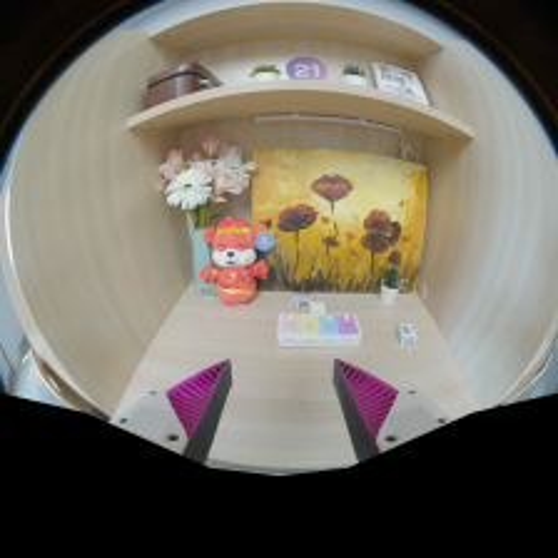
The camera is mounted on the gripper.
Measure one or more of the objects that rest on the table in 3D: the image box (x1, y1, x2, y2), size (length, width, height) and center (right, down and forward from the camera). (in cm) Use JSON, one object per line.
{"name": "small white box", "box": [396, 324, 418, 346], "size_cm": [5.0, 3.6, 2.4], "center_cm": [30.1, 13.4, 43.8]}
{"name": "white pill organizer box", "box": [277, 314, 361, 346], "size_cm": [17.9, 6.6, 3.9], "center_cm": [8.7, 11.8, 46.1]}

